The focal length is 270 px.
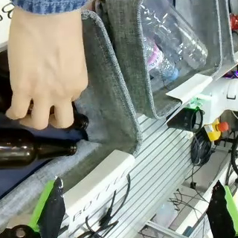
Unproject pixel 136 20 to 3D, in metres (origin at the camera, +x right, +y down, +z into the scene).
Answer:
(0.026, -0.146, 0.381)

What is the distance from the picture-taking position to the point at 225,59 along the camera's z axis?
2.122ft

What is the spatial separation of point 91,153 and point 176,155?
633 millimetres

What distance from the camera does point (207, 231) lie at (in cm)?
106.6

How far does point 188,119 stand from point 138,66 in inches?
20.19

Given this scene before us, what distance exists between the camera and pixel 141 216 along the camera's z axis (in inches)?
35.54

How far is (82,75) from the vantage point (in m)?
0.269

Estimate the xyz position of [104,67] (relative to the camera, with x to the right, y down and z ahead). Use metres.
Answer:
(-0.020, -0.071, 0.372)

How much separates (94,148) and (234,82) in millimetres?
651

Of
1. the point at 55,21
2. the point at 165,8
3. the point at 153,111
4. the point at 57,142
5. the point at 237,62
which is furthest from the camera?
the point at 237,62

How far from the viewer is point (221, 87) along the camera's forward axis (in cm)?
89.7

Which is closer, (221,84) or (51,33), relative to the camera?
(51,33)

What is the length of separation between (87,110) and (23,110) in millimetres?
172

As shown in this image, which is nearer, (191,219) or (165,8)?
(165,8)

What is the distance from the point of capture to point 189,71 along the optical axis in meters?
0.609

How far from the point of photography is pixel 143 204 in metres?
0.895

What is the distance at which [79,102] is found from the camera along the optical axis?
0.429 meters
